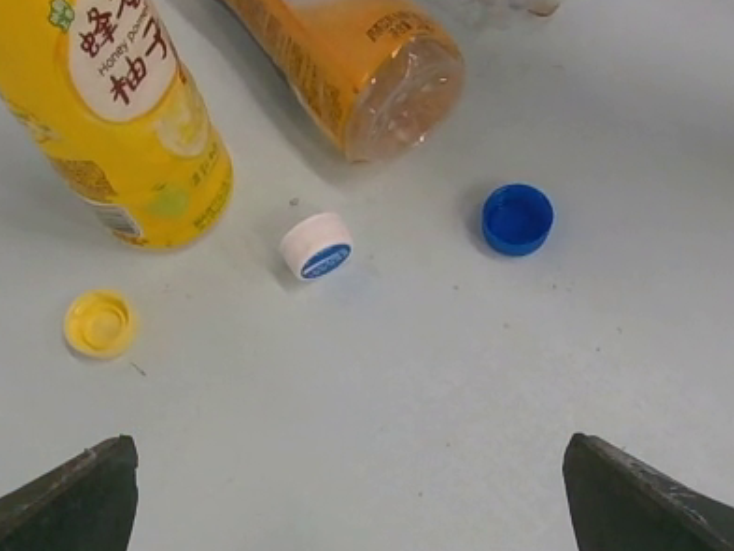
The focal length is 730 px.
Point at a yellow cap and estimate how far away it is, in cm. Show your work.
Position in the image: (101, 322)
Edge pixels: (75, 350), (125, 300)
Span in pixels = √((125 − 75)² + (350 − 300)²) = 71 px
Real span ≈ 3.1 cm
Depth = focal length × real span ÷ span in pixels = 730 × 3.1 ÷ 71 = 31.9 cm
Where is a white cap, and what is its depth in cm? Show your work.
Position in the image: (318, 243)
Edge pixels: (286, 264), (345, 228)
Span in pixels = √((345 − 286)² + (264 − 228)²) = 69 px
Real span ≈ 2.9 cm
Depth = focal length × real span ÷ span in pixels = 730 × 2.9 ÷ 69 = 30.7 cm
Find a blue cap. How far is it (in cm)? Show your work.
Position in the image: (516, 213)
Edge pixels: (482, 221), (553, 221)
Span in pixels = 553 − 482 = 71 px
Real span ≈ 3.1 cm
Depth = focal length × real span ÷ span in pixels = 730 × 3.1 ÷ 71 = 31.9 cm
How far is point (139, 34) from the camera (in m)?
0.247
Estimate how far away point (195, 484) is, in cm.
30.5
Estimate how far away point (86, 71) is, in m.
0.237
